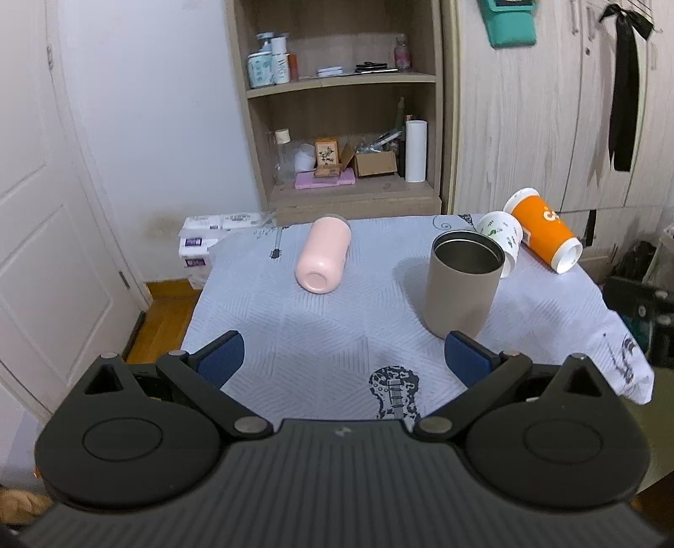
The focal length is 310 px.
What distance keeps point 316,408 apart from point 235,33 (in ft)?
2.443

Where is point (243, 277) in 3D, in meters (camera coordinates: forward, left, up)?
(0.440, 0.141, -0.024)

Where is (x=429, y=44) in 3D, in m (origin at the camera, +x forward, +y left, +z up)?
(0.612, -0.214, 0.527)

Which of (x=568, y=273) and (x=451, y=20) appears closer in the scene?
(x=568, y=273)

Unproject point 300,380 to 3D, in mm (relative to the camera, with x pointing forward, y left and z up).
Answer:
(298, 40, -120)

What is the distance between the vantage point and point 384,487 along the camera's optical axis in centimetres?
4.3

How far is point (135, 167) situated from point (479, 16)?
126.8 cm

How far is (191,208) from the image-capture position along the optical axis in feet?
3.827

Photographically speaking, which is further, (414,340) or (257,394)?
(414,340)

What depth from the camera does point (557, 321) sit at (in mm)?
321

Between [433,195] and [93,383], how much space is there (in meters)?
0.830

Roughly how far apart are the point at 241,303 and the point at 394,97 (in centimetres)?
81.8

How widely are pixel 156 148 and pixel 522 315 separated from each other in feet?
4.092

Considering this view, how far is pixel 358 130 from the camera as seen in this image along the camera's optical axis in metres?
0.963

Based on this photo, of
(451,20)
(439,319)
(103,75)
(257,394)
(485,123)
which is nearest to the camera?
(257,394)

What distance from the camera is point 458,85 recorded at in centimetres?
58.7

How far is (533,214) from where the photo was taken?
412mm

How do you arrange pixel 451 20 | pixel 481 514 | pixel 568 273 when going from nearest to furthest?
1. pixel 481 514
2. pixel 568 273
3. pixel 451 20

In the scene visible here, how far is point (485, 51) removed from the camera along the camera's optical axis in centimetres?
53.0

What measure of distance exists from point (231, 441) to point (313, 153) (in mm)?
953

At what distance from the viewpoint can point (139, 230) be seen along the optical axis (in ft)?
3.951

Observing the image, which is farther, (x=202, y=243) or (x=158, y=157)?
(x=158, y=157)

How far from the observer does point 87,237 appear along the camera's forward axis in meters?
0.989
